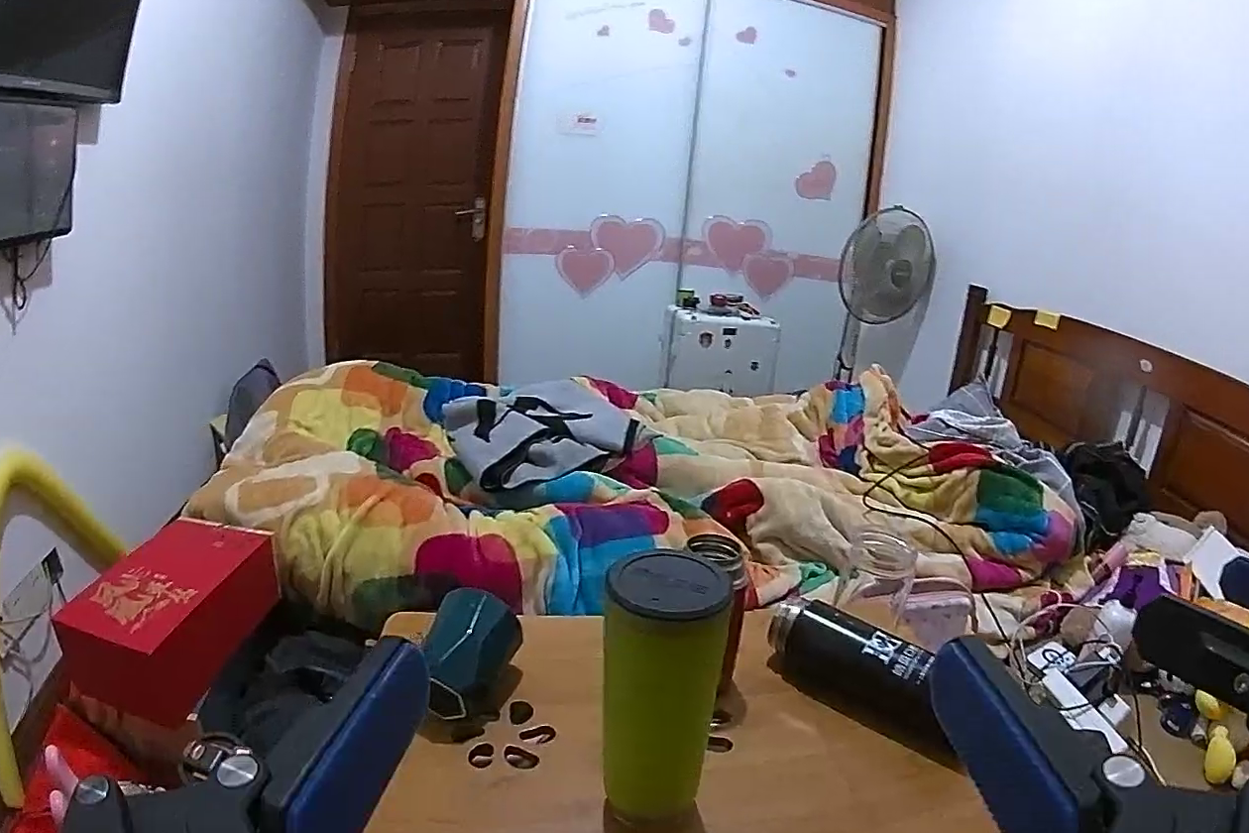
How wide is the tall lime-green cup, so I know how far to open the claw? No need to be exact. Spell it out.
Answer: Fifty-eight millimetres.
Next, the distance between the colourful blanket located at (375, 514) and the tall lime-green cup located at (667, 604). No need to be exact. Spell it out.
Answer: Five hundred fifty-seven millimetres.
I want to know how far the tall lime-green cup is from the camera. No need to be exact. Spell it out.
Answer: Two hundred eighty-one millimetres.
